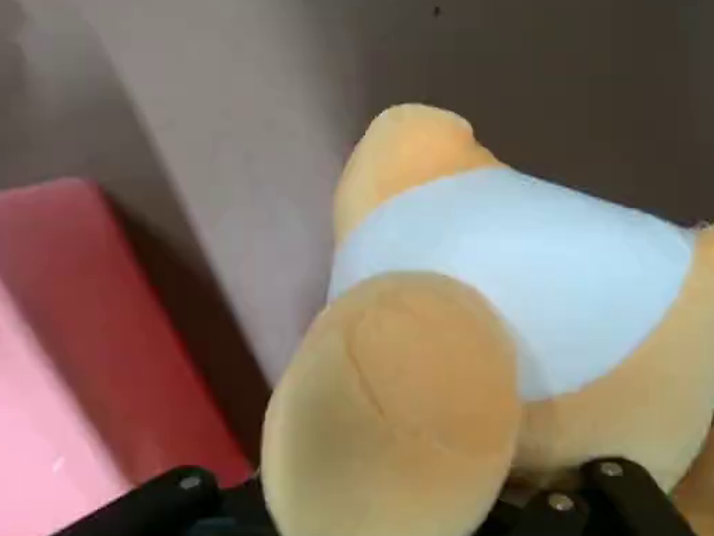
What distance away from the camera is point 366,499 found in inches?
3.39

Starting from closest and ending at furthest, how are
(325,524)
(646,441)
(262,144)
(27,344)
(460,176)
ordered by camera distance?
(325,524), (646,441), (460,176), (27,344), (262,144)

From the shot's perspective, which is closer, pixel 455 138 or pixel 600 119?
pixel 455 138

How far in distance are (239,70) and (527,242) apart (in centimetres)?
17.4

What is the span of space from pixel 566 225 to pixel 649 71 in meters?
0.157

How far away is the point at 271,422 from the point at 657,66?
9.14 inches

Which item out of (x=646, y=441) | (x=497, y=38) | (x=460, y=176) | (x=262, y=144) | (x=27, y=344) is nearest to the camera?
(x=646, y=441)

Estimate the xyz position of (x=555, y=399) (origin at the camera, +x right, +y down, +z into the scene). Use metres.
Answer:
(0.041, 0.027, 0.110)

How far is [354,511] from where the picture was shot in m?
0.085

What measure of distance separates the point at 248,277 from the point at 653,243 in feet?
0.647

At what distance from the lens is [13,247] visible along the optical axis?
0.210m

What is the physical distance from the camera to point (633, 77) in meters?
0.231

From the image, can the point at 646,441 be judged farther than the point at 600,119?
No

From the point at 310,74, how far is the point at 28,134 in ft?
0.442

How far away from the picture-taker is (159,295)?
11.19 inches

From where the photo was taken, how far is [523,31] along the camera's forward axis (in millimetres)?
228

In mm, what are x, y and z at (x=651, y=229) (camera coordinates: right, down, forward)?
(72, -9, 127)

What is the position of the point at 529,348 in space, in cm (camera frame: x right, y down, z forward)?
(3.6, 1.7, 11.0)

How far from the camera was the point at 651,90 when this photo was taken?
233mm

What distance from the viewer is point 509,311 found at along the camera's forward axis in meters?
0.111

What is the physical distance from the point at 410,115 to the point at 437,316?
74 mm

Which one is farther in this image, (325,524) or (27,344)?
(27,344)

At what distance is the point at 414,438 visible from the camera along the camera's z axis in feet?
0.289
